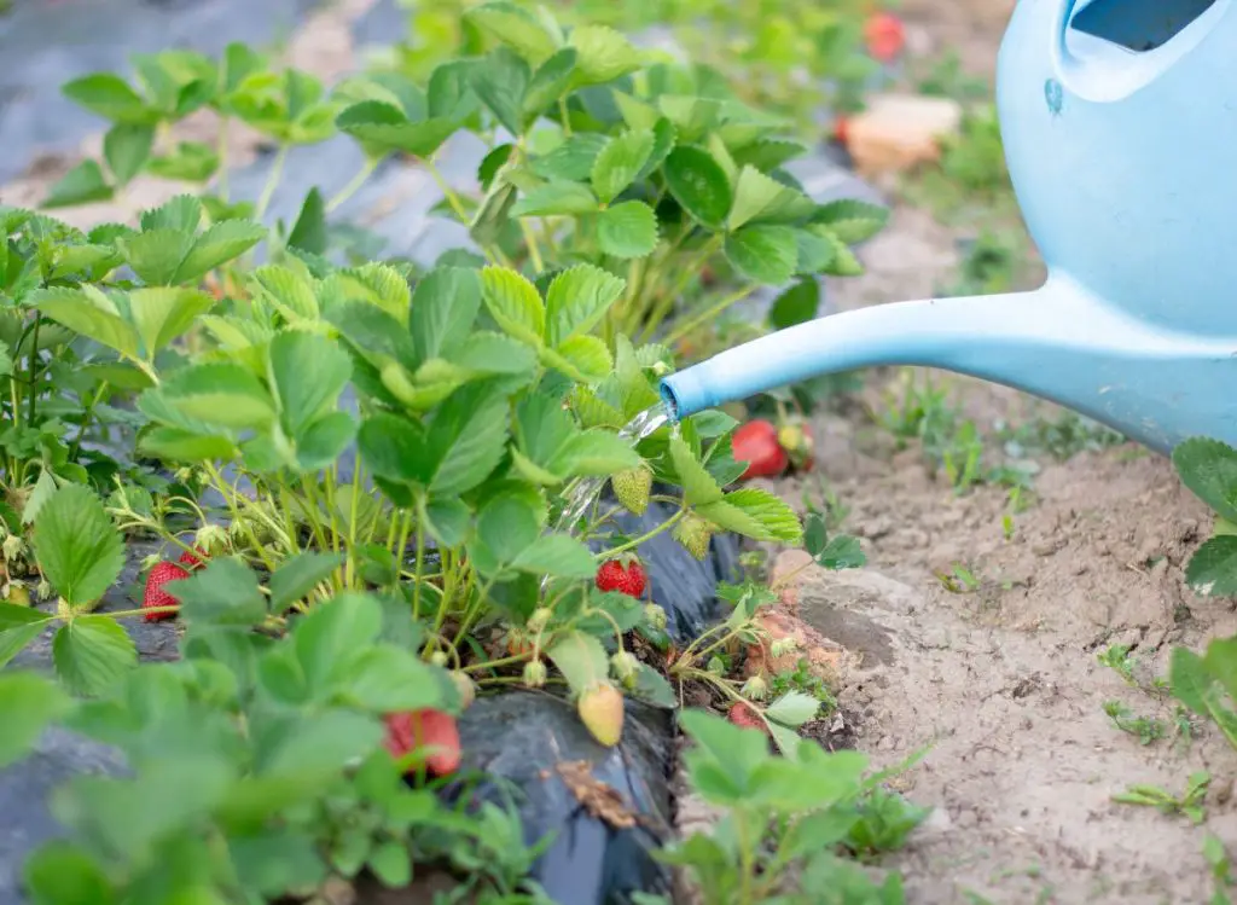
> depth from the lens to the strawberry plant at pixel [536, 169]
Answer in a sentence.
The camera is 42.7 in from the strawberry plant at pixel [536, 169].
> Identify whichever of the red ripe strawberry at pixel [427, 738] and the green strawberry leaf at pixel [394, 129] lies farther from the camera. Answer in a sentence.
That's the green strawberry leaf.
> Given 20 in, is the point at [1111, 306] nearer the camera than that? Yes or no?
no
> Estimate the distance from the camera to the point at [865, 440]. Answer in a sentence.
I'd say 48.6 in.
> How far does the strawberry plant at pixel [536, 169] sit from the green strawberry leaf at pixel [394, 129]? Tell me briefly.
Best guess: 3.1 in.
